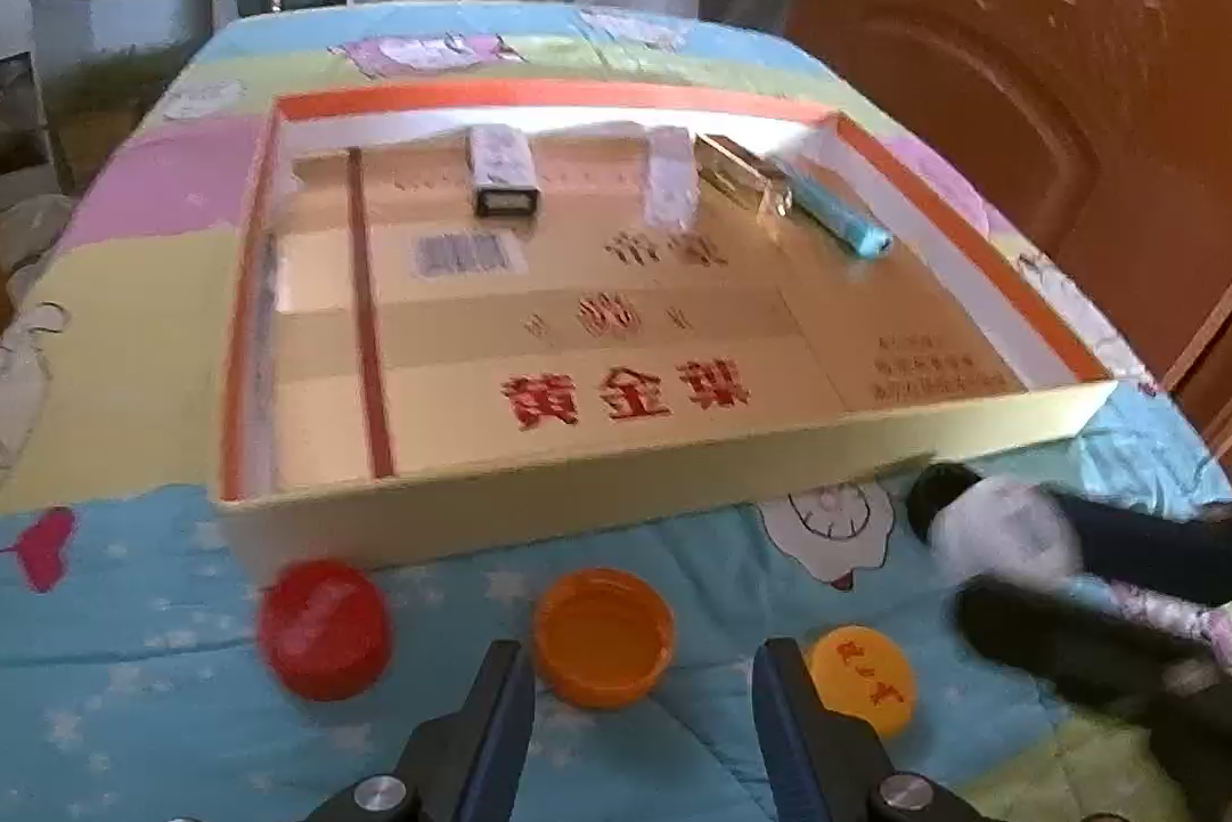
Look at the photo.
Input: If this image were rotated 180 degrees, on which side of the orange cap seen at (x=601, y=625) would the red cap seen at (x=323, y=625) be, right or left?
Output: Right
Input: Tap the red cap seen at (x=323, y=625) on its left side, camera view. Does the red cap seen at (x=323, y=625) end up farther or closer, relative to the orange cap seen at (x=601, y=625)?
Output: Closer
